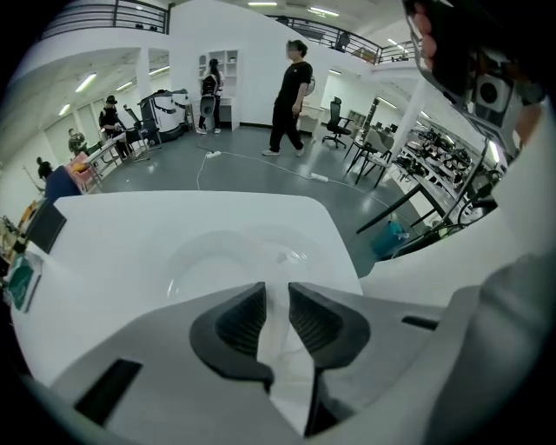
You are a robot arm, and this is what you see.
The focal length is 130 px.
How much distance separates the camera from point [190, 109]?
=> around 2.15 m
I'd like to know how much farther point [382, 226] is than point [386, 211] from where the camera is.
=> around 0.46 m
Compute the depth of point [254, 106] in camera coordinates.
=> around 2.56 m
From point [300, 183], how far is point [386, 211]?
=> around 1.01 m
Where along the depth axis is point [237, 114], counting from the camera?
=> around 2.62 m
